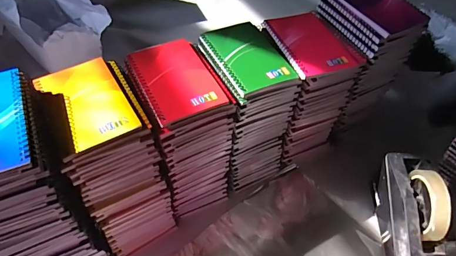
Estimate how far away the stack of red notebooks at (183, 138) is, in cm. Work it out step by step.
Endpoints: (165, 42), (219, 201)
True size ≈ 24.1 cm
Size in pixels = sqrt((219 - 165)^2 + (201 - 42)^2) = 168 px
Focal length ≈ 350 px
Depth = focal length * true size / size in pixels = 350 * 24.1 / 168 = 50.2 cm
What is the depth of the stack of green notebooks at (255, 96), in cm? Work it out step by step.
Endpoints: (238, 24), (274, 174)
True size ≈ 23.8 cm
Size in pixels = sqrt((274 - 238)^2 + (174 - 24)^2) = 154 px
Depth = focal length * true size / size in pixels = 350 * 23.8 / 154 = 54.1 cm
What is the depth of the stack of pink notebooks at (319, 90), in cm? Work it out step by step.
Endpoints: (271, 18), (292, 162)
True size ≈ 23.6 cm
Size in pixels = sqrt((292 - 271)^2 + (162 - 18)^2) = 146 px
Depth = focal length * true size / size in pixels = 350 * 23.6 / 146 = 56.6 cm
